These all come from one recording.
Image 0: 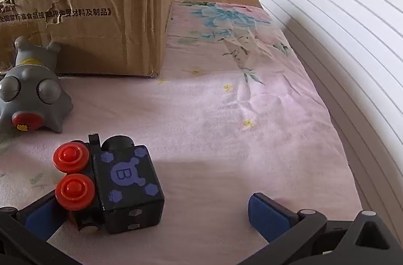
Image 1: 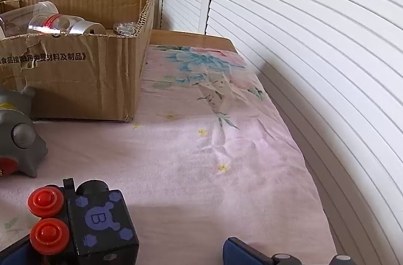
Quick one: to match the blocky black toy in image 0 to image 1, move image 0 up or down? down
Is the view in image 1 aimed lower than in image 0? no
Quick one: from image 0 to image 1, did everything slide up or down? down
